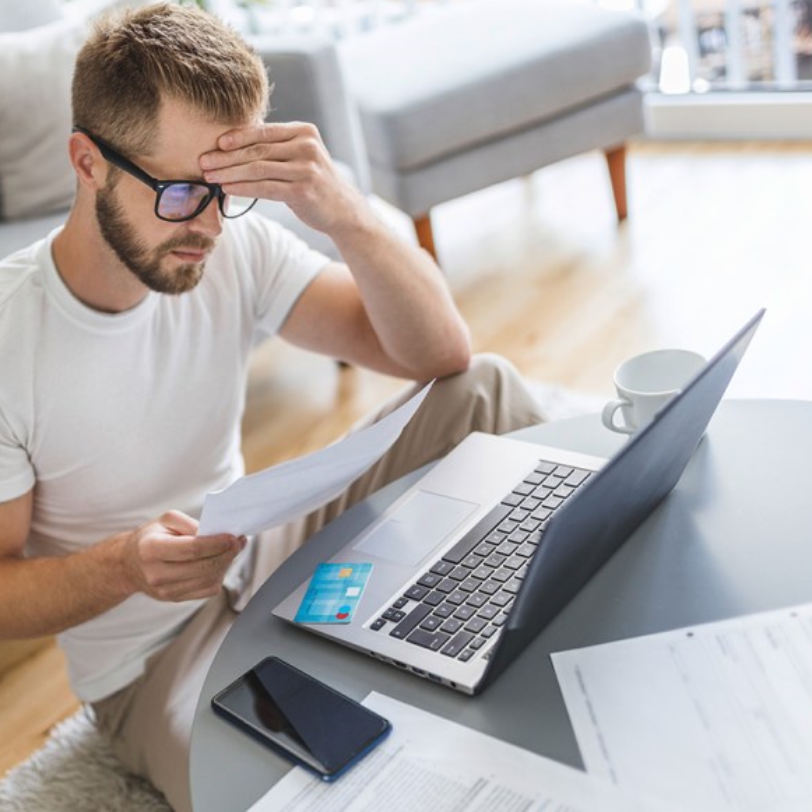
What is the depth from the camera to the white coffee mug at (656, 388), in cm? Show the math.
Edge pixels: (607, 429), (687, 349)
Physical size parallel to the image plane ~ 10.8 cm
Size in the image = sqrt((687 - 607)**2 + (429 - 349)**2) = 113 px
Focal length ~ 1220 px
Distance = focal length * physical size / size in the image = 1220 * 10.8 / 113 = 116.6 cm
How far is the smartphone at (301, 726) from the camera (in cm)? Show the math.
Edge pixels: (234, 680), (366, 755)
Physical size parallel to the image plane ~ 11.5 cm
Size in the image = sqrt((366 - 234)**2 + (755 - 680)**2) = 152 px
Distance = focal length * physical size / size in the image = 1220 * 11.5 / 152 = 92.3 cm
